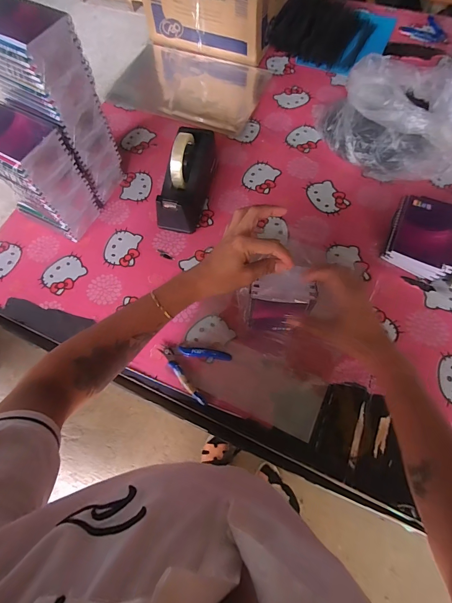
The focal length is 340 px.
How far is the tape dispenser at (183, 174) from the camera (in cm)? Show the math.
Endpoints: (202, 129), (172, 231)
True span: about 21.1 cm
Span in the image = sqrt((202 - 172)^2 + (231 - 129)^2) = 106 px
Distance from the camera = focal length * true span / span in the image = 340 * 21.1 / 106 = 67.7 cm
